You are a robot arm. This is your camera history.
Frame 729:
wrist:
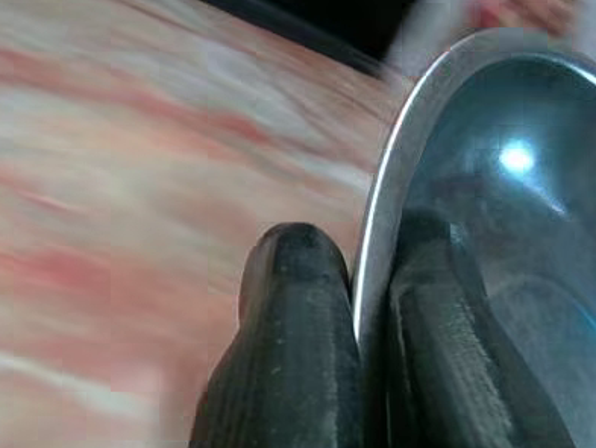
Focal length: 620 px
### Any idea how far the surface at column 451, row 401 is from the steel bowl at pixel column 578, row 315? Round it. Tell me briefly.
Straight line: 13 centimeters.

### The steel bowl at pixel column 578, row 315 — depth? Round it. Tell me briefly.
Close to 18 centimeters.

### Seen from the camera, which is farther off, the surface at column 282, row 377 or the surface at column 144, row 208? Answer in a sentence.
The surface at column 144, row 208 is the more distant one.

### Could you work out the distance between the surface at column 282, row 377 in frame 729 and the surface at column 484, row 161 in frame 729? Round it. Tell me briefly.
Close to 11 centimeters.

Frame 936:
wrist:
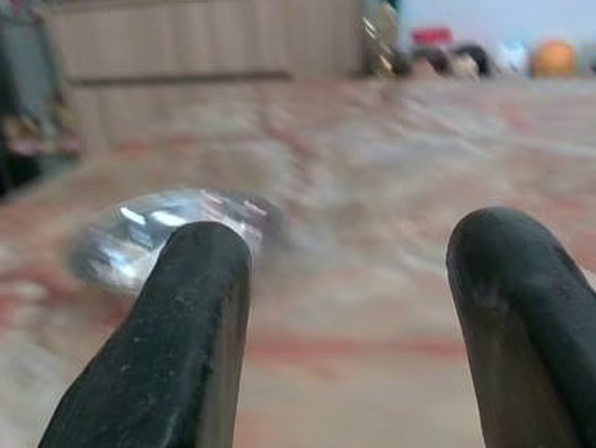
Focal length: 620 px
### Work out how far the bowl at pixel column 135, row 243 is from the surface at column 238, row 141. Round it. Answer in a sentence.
That's roughly 34 centimeters.

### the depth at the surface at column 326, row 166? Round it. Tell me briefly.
65 centimeters, roughly.

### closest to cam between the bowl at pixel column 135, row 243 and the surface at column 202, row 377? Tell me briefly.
Looks like the surface at column 202, row 377.

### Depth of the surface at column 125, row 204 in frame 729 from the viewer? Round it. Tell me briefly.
Somewhere near 35 centimeters.

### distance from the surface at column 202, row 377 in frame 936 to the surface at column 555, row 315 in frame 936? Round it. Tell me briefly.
Approximately 4 centimeters.

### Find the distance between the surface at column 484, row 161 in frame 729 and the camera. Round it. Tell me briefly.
16 centimeters.

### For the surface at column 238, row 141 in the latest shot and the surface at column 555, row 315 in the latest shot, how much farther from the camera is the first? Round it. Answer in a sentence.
The gap is 70 centimeters.

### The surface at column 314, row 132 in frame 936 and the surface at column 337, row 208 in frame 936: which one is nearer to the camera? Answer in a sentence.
It looks like the surface at column 337, row 208 in frame 936 is nearer.

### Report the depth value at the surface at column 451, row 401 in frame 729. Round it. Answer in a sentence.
Its depth is about 6 centimeters.

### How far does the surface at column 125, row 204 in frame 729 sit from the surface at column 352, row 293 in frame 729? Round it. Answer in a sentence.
My estimate is 29 centimeters.

